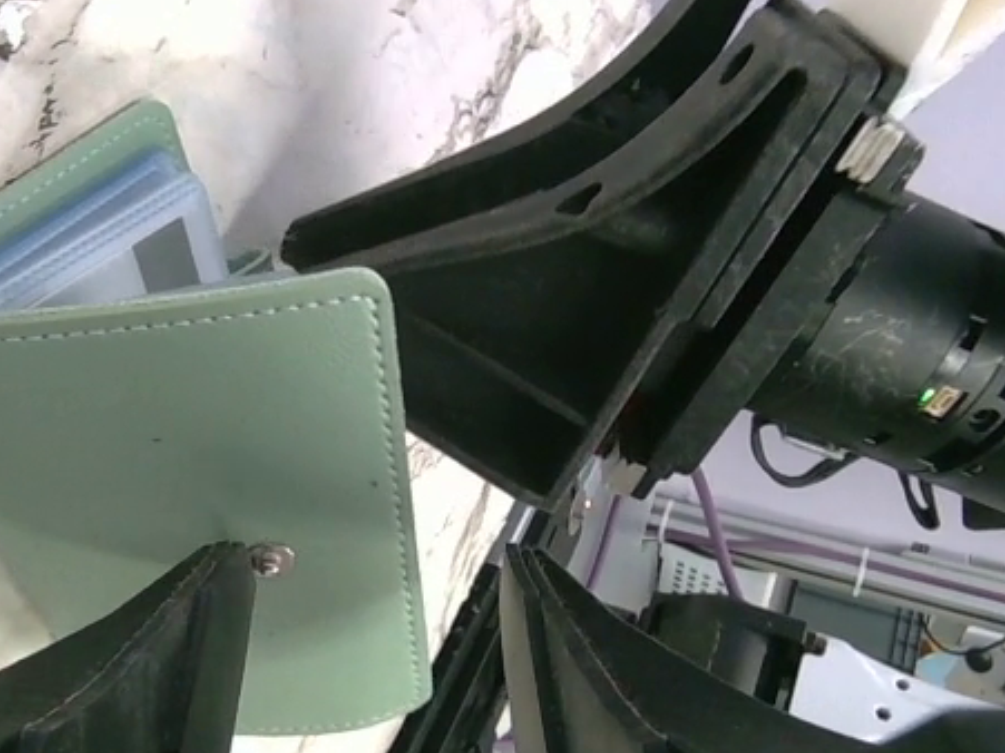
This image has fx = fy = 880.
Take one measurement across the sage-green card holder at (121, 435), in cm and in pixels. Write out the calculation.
True size ~ 12.4 cm
Edge pixels: (33, 170), (381, 720)
Apparent size = sqrt((381 - 33)**2 + (720 - 170)**2) = 651 px
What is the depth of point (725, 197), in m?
0.152
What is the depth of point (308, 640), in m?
0.166
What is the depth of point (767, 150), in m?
0.143
